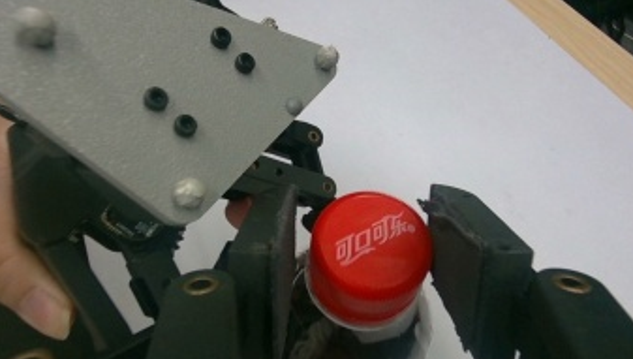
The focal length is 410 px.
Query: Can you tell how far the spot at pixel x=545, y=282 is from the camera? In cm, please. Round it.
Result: The spot at pixel x=545, y=282 sits about 8 cm away.
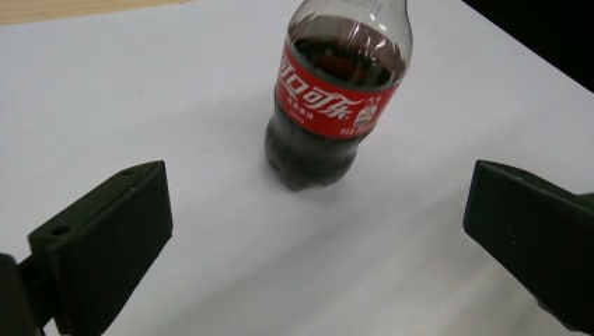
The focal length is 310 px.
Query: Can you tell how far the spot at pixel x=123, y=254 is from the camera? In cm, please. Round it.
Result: The spot at pixel x=123, y=254 sits about 7 cm away.
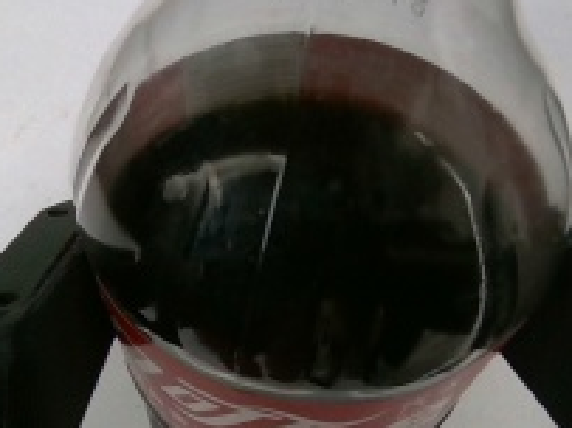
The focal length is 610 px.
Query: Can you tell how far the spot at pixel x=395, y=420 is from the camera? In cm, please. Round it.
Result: The spot at pixel x=395, y=420 sits about 8 cm away.
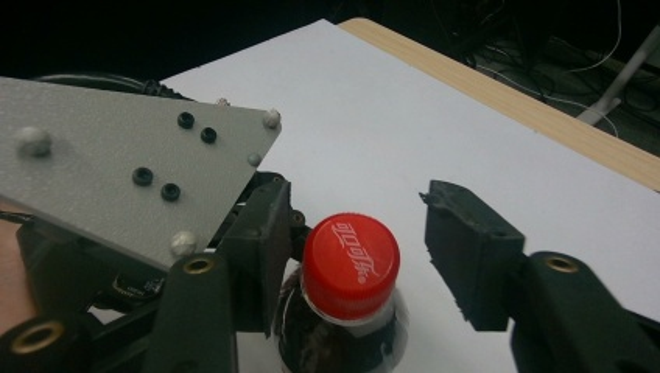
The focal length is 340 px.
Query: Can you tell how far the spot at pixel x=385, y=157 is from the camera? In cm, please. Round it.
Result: The spot at pixel x=385, y=157 sits about 38 cm away.
